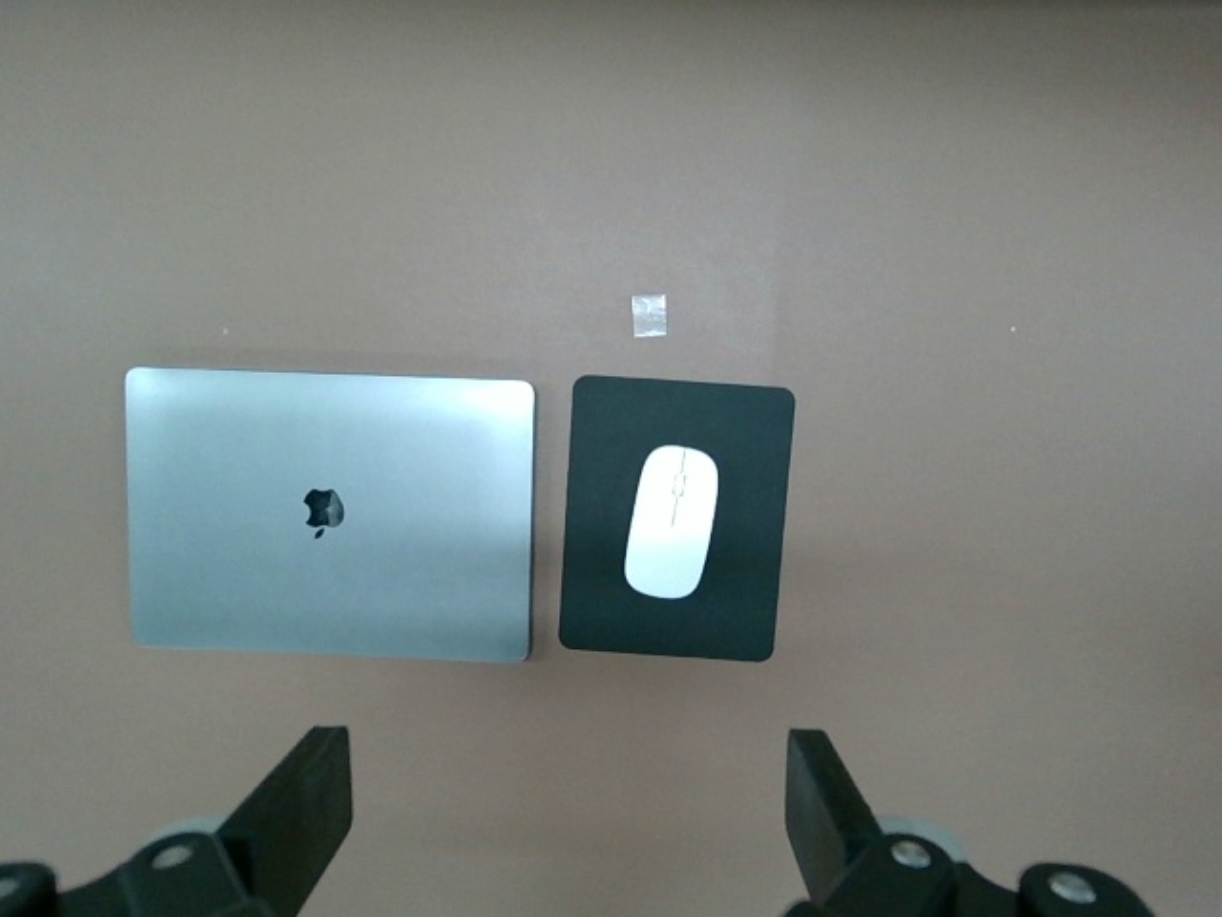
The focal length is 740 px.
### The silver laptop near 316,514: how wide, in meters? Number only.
0.210

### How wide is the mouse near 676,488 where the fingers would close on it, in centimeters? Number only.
5.9

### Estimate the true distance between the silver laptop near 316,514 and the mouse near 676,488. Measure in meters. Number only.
0.269

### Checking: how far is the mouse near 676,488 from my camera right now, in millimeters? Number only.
547

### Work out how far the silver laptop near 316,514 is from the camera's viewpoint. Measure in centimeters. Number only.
55.0

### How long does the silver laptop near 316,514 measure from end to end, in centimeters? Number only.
30.8

